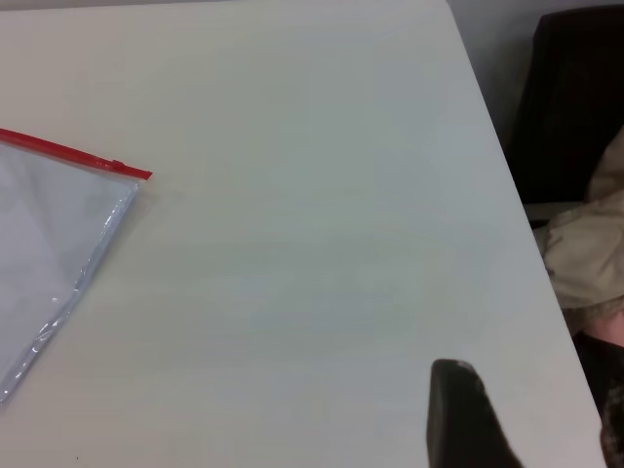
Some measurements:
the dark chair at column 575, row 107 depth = 0.98 m
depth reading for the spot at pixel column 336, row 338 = 0.49 m
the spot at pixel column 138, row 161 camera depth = 0.59 m
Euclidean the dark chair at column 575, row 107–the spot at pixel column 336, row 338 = 0.71 m
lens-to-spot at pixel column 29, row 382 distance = 0.47 m
